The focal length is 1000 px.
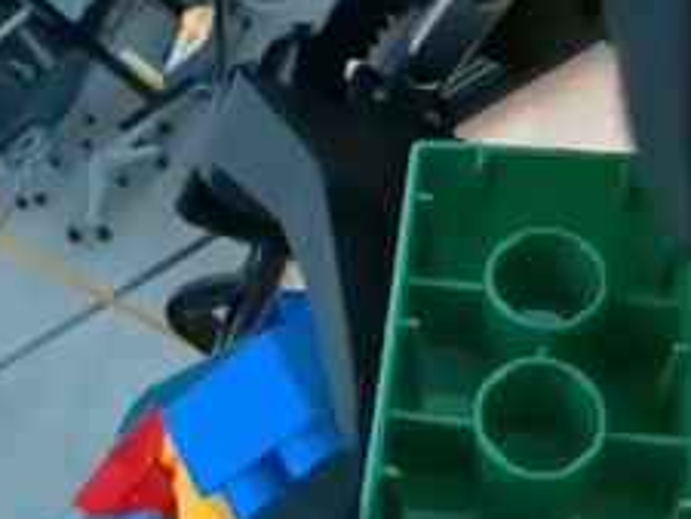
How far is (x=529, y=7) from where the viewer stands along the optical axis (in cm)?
16.4

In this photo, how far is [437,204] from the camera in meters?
0.11

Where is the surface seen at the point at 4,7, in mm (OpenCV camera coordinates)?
(-1465, -1087, 4477)

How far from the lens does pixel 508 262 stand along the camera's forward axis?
0.10 metres

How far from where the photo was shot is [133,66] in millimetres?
4568

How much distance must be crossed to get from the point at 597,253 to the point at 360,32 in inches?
3.16

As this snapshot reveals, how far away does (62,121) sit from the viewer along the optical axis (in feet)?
15.76

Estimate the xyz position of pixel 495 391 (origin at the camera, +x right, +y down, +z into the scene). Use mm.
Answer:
(14, 12, 92)

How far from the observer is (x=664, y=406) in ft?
0.31

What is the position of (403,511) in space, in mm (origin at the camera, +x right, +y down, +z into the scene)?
(6, 24, 93)

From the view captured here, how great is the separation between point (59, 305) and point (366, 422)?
4153 millimetres

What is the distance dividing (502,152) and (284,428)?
0.26 metres

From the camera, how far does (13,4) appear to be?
14.718 feet

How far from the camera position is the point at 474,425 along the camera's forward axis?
8.9cm

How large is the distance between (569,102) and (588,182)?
0.43 meters

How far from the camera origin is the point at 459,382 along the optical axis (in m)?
0.10
